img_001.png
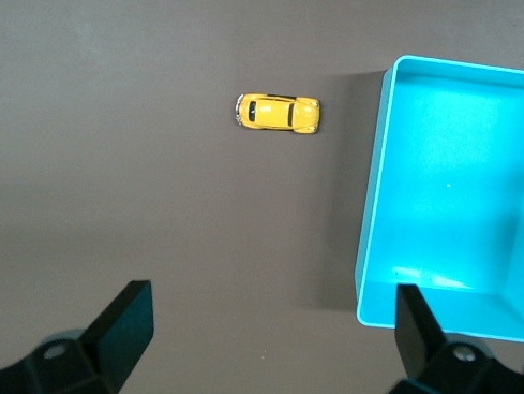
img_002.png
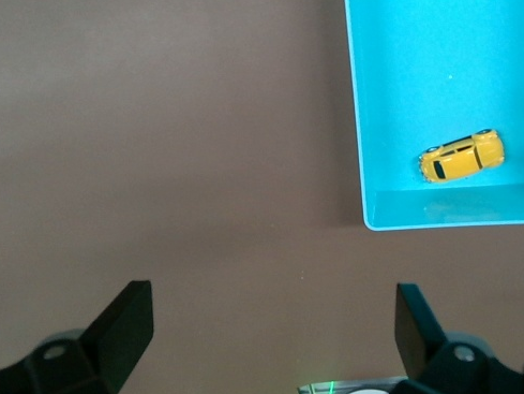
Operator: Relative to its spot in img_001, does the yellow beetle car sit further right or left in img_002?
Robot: right
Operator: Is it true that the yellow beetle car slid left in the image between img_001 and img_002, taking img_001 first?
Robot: no
